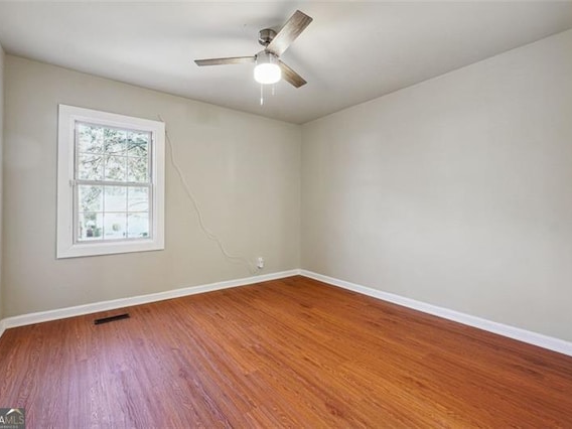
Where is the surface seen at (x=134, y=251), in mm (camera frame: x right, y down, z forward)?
(-1797, 434, 3366)

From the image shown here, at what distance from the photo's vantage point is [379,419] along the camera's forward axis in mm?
1581

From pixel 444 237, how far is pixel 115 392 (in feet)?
10.4

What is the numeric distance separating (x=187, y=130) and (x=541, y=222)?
389cm

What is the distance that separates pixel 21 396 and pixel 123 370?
54cm

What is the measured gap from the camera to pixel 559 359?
223 cm

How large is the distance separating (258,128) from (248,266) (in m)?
2.14

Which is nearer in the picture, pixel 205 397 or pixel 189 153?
pixel 205 397

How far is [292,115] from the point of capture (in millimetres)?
4406

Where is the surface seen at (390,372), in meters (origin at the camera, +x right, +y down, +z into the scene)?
(0.74, 1.13, 2.04)

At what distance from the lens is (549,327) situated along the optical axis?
2.39m

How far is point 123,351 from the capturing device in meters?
2.29

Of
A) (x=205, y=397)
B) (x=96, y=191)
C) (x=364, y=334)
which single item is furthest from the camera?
(x=96, y=191)

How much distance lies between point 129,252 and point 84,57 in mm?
2043

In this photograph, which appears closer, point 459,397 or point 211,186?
point 459,397

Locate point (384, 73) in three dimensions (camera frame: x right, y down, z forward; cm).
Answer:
(104, -150, 302)

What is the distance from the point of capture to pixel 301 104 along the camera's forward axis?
12.9 ft

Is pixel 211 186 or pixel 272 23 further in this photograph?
pixel 211 186

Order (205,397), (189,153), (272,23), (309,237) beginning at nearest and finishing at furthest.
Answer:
(205,397)
(272,23)
(189,153)
(309,237)

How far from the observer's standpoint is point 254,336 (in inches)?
101

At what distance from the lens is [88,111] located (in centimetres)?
306

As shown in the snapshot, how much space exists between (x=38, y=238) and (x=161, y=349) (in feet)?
5.80

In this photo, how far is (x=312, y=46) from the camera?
253 centimetres
